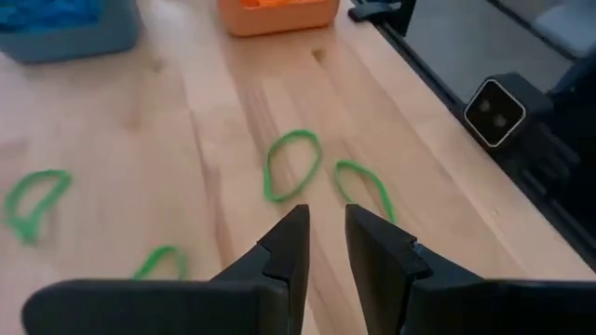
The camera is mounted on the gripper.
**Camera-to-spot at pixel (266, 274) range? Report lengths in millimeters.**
Approximately 60 mm.

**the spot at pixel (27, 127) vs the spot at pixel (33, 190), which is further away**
The spot at pixel (27, 127).

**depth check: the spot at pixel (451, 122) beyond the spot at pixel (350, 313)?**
Yes.

